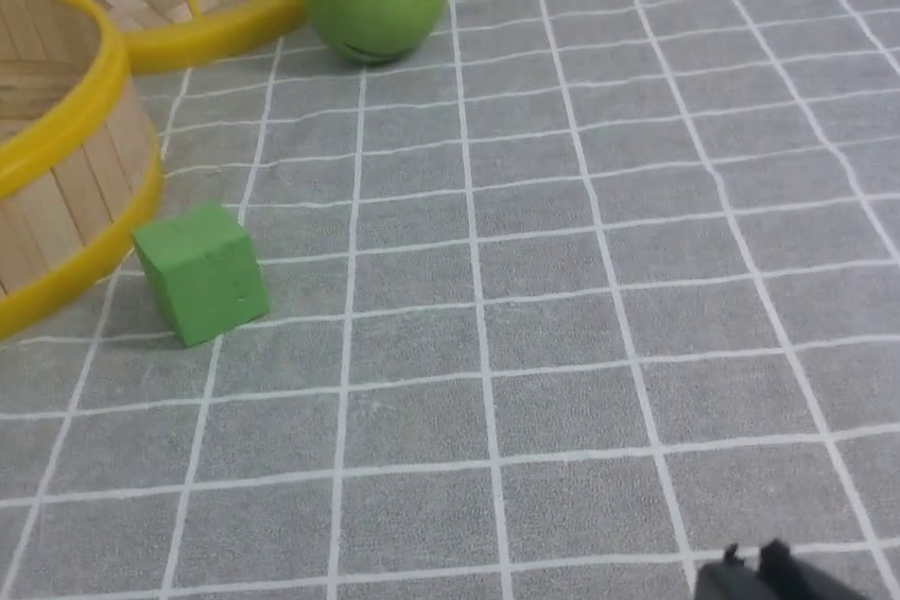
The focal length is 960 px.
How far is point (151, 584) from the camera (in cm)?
28.0
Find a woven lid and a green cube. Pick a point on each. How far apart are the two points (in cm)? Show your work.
Woven lid: pixel (205, 43), depth ≈ 54.2 cm
Green cube: pixel (202, 272), depth ≈ 34.0 cm
Offset across the image ≈ 15.9 cm
Depth offset = 54.2 - 34.0 = 20.2 cm
Total distance = sqrt(offset across the image^2 + depth offset^2) = sqrt(15.9^2 + 20.2^2) = 25.7 cm
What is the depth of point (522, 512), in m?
0.280
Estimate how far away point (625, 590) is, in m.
0.255
